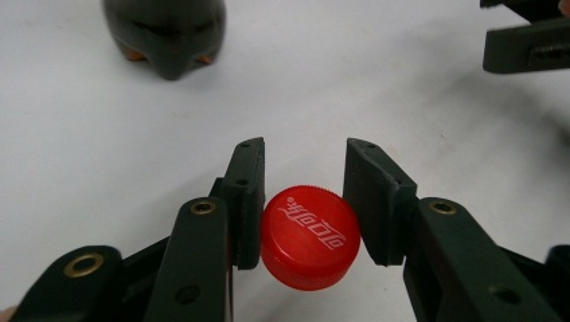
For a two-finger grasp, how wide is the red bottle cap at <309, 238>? Approximately 30 millimetres.
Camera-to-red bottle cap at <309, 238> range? The camera is 86 millimetres from the red bottle cap at <309, 238>.
